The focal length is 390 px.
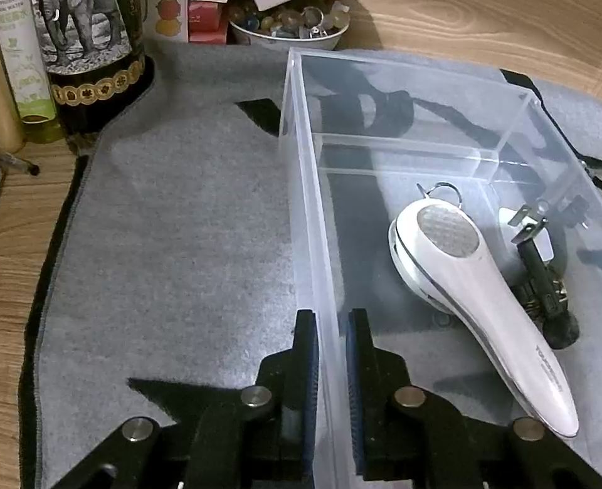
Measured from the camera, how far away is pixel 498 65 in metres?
0.403

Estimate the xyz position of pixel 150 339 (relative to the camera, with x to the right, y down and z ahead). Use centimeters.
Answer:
(-7.1, 4.5, 16.8)

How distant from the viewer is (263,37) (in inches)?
10.64

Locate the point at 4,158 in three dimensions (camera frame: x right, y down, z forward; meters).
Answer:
(-0.234, -0.062, 0.230)

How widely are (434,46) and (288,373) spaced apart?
0.422m

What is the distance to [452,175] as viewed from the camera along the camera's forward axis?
25.2cm

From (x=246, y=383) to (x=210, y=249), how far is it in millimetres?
74

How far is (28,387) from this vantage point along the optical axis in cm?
14.6

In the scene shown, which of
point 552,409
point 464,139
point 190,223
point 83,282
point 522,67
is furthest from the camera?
point 522,67

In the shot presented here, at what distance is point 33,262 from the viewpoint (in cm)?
19.1

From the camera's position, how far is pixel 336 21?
292 millimetres

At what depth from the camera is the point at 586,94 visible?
1.186 ft

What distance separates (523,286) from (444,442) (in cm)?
14.7

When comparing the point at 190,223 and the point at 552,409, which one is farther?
the point at 190,223

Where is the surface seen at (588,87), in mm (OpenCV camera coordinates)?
(424, -231, 419)

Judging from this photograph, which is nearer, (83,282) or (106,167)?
(83,282)

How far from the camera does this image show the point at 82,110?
202 mm

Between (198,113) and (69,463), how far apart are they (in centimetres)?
22.9

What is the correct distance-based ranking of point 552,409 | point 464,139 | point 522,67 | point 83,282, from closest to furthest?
point 552,409 → point 83,282 → point 464,139 → point 522,67

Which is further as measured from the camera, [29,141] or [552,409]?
[29,141]

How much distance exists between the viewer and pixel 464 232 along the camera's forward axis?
0.581 feet

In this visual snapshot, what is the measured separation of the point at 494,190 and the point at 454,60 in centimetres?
24.1

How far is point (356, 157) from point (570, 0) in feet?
1.270
